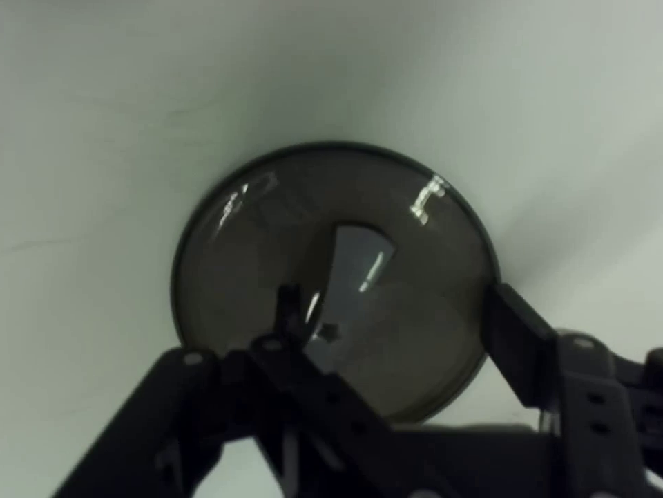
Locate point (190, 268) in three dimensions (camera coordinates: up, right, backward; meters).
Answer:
(-0.007, -0.050, -0.176)

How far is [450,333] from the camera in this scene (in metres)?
0.183

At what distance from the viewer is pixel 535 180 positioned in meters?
0.167

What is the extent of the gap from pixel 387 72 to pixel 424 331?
88 mm

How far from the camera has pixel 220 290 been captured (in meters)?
0.179

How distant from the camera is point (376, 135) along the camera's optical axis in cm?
16.2

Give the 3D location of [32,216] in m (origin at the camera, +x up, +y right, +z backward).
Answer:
(0.012, -0.106, -0.173)

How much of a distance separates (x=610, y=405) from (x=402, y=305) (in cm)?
8.6

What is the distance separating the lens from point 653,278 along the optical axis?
17.8 centimetres

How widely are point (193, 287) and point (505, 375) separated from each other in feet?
0.348

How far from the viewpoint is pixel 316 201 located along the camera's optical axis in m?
0.168

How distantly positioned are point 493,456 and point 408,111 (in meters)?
0.105

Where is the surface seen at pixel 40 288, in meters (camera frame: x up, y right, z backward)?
(-0.015, -0.109, -0.182)

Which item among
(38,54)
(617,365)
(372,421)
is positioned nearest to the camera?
(372,421)

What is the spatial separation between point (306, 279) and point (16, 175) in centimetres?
10.6

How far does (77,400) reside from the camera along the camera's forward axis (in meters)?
0.200

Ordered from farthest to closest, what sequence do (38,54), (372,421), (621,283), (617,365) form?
(621,283)
(38,54)
(617,365)
(372,421)

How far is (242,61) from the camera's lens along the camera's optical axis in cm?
15.5

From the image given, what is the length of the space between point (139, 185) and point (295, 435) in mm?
108

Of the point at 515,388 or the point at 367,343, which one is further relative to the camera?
the point at 367,343

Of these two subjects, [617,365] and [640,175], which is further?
[640,175]

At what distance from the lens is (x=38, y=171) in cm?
16.7
